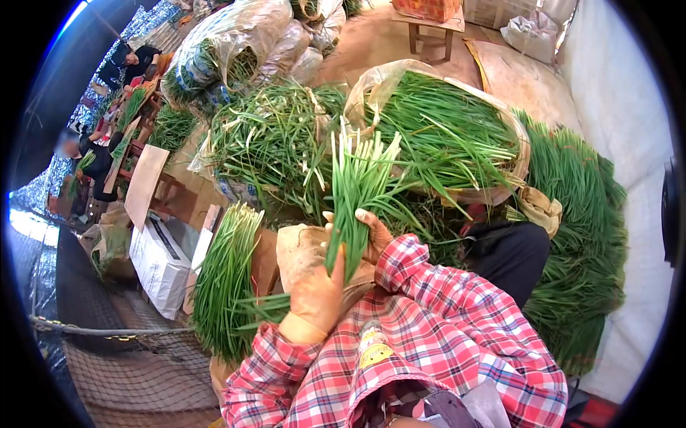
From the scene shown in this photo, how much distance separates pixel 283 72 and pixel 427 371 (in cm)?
108.8

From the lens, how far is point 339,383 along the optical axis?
205 millimetres

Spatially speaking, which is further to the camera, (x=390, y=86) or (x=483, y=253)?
(x=390, y=86)

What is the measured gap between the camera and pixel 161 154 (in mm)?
850

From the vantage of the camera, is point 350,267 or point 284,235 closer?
point 350,267

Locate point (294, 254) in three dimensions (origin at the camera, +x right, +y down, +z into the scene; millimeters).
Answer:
(-105, 87, 444)

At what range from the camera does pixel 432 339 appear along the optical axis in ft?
0.726

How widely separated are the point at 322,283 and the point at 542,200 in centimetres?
72.5

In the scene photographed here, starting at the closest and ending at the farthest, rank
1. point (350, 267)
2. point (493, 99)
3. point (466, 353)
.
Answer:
point (466, 353)
point (350, 267)
point (493, 99)

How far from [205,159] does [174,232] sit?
0.886 m

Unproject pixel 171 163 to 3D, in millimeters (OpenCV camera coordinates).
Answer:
(-1396, -395, 1317)

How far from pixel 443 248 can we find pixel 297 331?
54.8cm

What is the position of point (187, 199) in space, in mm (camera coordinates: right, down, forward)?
(-1012, -88, 1142)

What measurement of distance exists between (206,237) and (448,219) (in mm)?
852

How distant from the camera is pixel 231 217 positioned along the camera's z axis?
1.881ft

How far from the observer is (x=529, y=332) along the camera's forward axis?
171 mm

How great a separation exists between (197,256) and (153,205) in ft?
2.873

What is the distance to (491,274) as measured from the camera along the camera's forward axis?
0.358 m

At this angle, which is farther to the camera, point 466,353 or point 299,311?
point 299,311

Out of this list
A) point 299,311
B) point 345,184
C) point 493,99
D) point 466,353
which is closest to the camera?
point 466,353

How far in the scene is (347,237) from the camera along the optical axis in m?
0.349

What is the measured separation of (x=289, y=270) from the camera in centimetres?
43.7

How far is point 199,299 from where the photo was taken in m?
0.567
